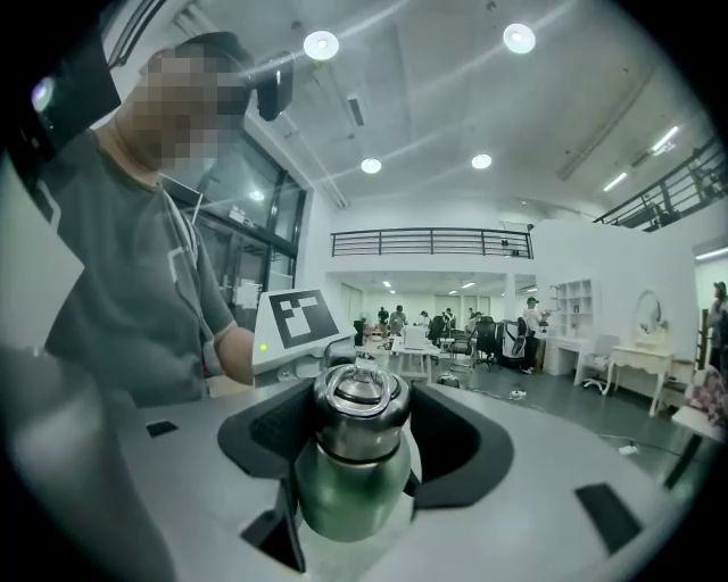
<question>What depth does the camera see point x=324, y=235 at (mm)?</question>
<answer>That's 5142mm.</answer>
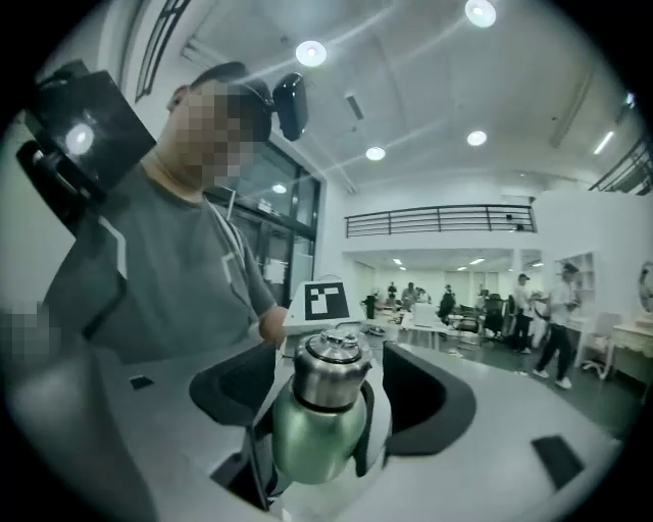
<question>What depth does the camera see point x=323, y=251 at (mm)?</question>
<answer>That's 4670mm.</answer>
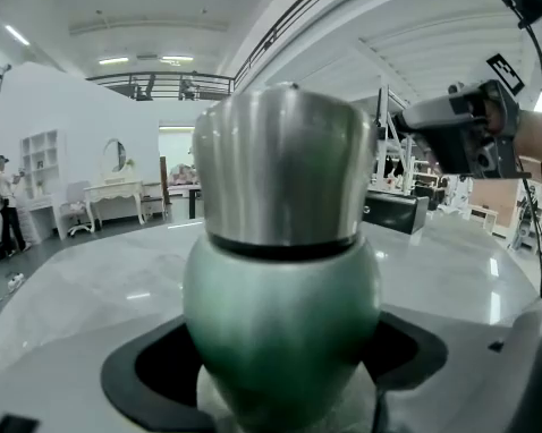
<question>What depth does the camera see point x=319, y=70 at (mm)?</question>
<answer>That's 2458mm.</answer>
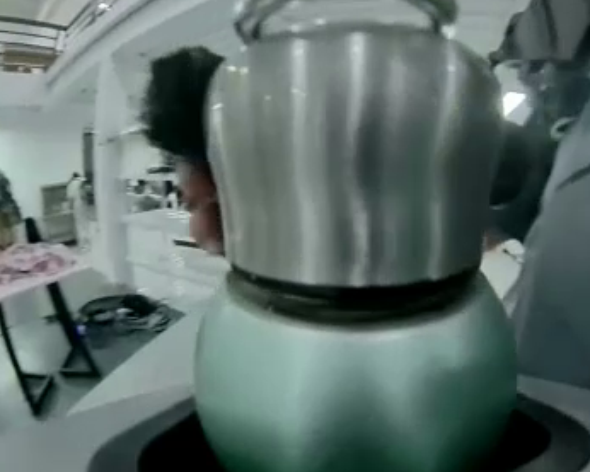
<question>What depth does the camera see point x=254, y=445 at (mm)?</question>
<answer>That's 102mm.</answer>
